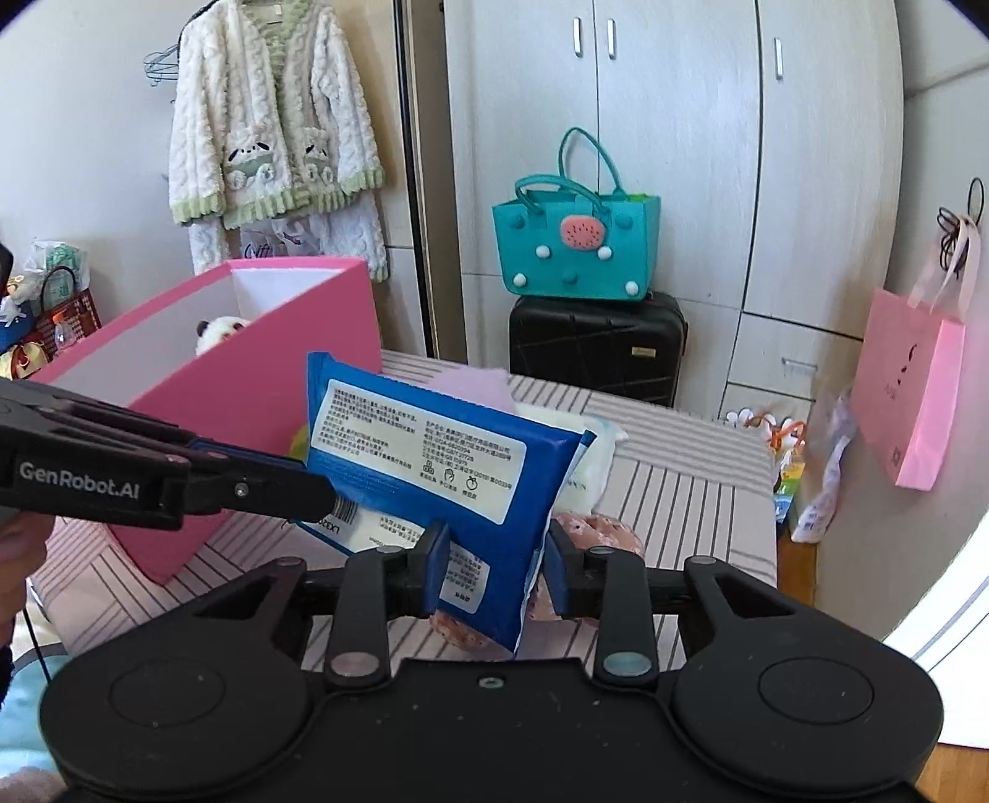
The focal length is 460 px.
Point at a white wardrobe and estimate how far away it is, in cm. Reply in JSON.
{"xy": [760, 115], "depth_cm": 64.2}
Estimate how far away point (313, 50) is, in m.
0.808
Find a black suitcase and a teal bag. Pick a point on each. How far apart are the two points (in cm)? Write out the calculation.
Black suitcase: pixel (609, 346), depth ≈ 85.0 cm
Teal bag: pixel (572, 241), depth ≈ 78.6 cm
Gap across the image ≈ 20.2 cm
Depth gap = 85.0 - 78.6 = 6.4 cm
Total distance = √(gap across the image² + depth gap²) = √(20.2² + 6.4²) = 21.2 cm
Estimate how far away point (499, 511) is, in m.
0.141
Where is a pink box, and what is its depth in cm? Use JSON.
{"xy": [241, 394], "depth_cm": 26.8}
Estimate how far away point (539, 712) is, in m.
0.048
